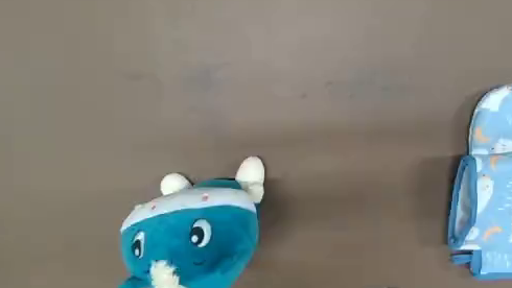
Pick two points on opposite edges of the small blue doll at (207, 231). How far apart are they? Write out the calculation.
Real size ~ 13.4 cm
Endpoints: (121, 227), (257, 234)
Apparent size = sqrt((257 - 121)**2 + (234 - 227)**2) = 136 px
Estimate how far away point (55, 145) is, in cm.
52.0
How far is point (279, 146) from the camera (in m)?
0.525
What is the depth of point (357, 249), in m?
0.561
